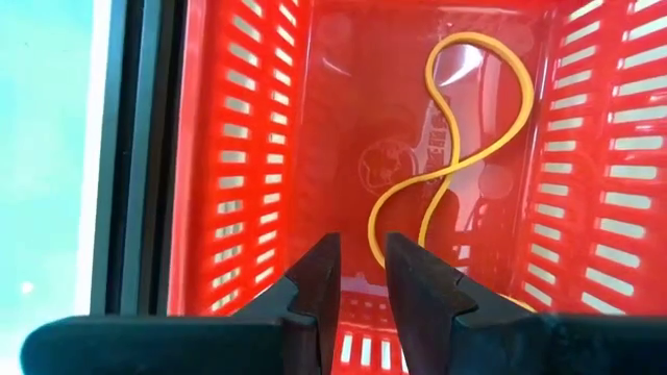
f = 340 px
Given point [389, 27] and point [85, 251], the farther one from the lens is point [85, 251].
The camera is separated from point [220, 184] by 9 centimetres.
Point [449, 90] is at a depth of 12 centimetres.
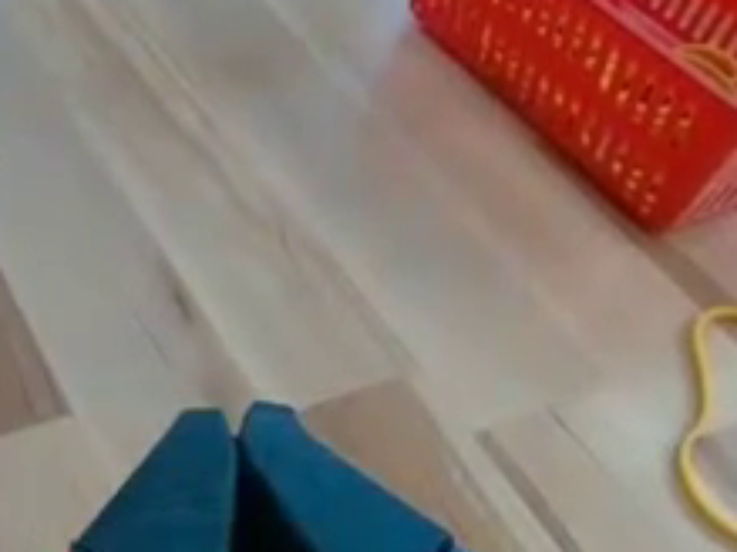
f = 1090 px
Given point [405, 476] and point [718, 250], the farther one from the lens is point [718, 250].
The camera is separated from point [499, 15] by 36 centimetres.
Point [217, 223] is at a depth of 31 centimetres.
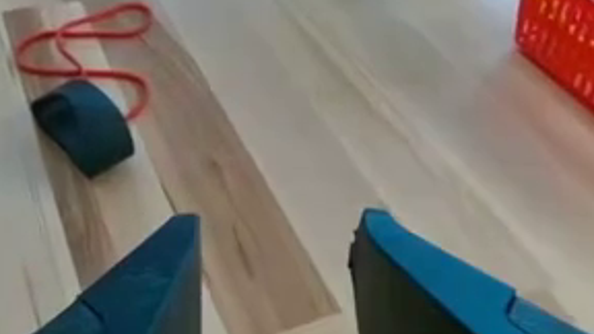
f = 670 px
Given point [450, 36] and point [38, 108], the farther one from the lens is point [450, 36].
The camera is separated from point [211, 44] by 36 centimetres.
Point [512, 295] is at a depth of 8 centimetres.
